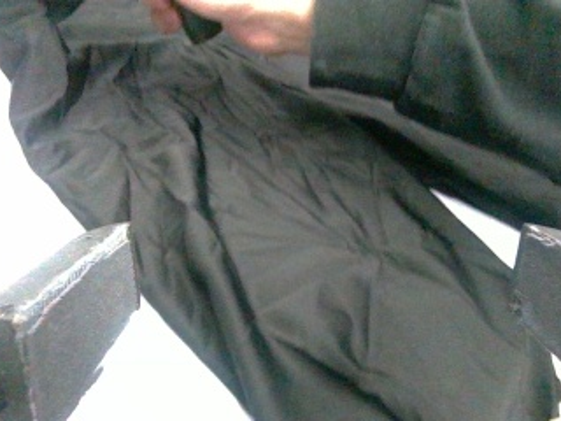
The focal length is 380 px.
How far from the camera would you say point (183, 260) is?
17.7 cm

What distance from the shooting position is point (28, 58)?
253mm

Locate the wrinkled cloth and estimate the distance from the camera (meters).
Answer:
(295, 264), 0.191 meters

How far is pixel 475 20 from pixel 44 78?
260 millimetres

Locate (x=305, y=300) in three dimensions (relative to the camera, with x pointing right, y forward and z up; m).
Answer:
(0.012, 0.175, -0.041)

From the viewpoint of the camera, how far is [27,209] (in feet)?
0.603

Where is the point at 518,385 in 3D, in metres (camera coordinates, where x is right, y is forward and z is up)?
(0.108, 0.169, -0.079)

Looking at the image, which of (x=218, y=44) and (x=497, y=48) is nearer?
(x=497, y=48)

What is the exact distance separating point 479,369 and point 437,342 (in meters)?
0.021

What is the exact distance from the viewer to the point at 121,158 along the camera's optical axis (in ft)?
0.718

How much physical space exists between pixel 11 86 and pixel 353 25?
0.214 meters

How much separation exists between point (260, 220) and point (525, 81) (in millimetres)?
155

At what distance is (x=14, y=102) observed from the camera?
0.232 metres

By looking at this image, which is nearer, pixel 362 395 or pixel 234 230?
pixel 362 395

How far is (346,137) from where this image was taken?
278mm

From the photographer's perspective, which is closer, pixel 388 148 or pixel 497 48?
pixel 497 48

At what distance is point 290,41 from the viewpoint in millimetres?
231

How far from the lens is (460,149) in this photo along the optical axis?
29.9 centimetres
